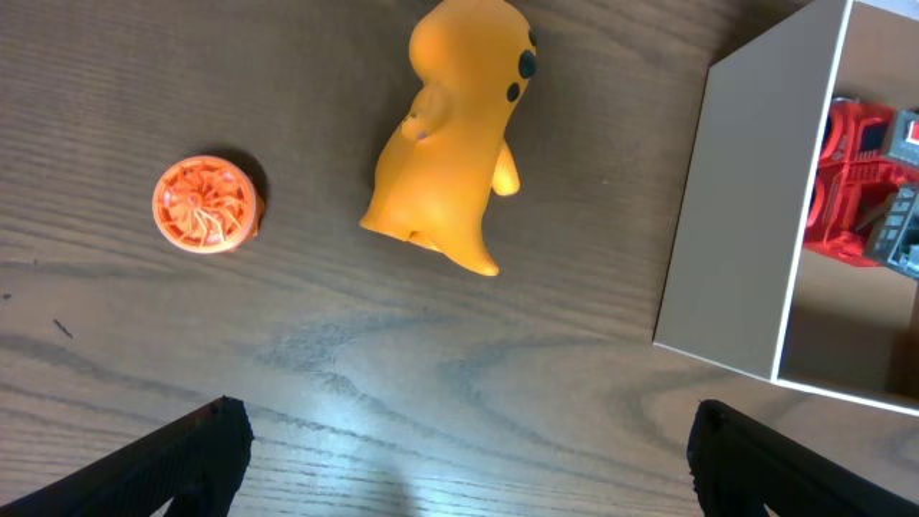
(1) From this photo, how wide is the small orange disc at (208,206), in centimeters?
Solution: 5.2
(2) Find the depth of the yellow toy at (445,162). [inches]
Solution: 8.6
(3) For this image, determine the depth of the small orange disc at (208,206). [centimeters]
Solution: 24.4
